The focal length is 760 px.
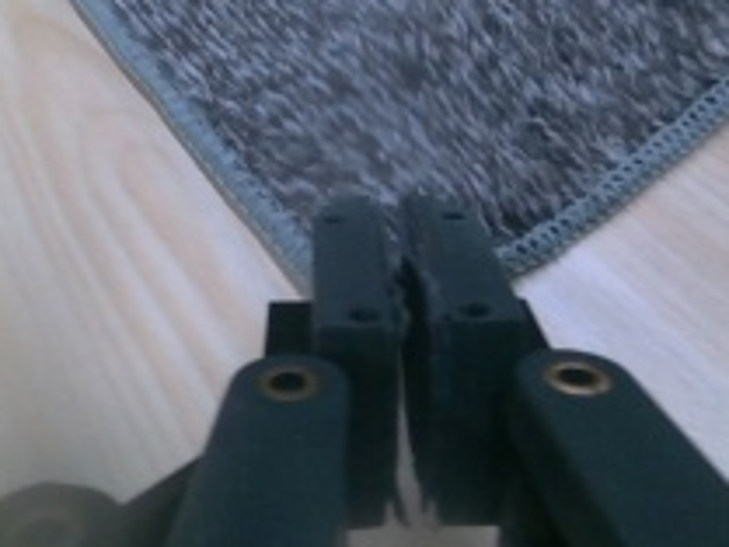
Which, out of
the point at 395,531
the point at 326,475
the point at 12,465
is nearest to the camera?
the point at 326,475

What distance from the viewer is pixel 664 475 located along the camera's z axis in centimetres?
5.8

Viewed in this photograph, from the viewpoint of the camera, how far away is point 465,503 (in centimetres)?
7.9

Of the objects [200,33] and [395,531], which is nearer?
[395,531]

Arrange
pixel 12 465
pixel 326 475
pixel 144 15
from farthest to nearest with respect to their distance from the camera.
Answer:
pixel 144 15, pixel 12 465, pixel 326 475

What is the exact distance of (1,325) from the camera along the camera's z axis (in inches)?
5.19

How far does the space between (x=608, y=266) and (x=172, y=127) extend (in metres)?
0.08

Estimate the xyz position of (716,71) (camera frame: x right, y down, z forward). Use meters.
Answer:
(0.054, -0.031, 0.117)

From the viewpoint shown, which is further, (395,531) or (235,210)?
(235,210)

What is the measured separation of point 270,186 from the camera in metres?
0.12

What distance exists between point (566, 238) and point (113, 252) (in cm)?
7.8

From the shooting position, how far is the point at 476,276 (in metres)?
0.08

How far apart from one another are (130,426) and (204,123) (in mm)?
51

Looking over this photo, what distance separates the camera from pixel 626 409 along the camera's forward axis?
0.216 ft

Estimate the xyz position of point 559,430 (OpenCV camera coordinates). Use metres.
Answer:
(0.016, 0.013, 0.064)

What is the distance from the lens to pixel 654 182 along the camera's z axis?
12.5 cm

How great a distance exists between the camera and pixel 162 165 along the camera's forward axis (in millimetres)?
141

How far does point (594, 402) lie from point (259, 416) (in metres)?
0.03

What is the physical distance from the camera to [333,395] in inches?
2.61

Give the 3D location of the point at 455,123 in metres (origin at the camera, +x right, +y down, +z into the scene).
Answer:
(0.014, -0.023, 0.116)

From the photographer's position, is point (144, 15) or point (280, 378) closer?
point (280, 378)

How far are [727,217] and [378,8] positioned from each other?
0.07 meters
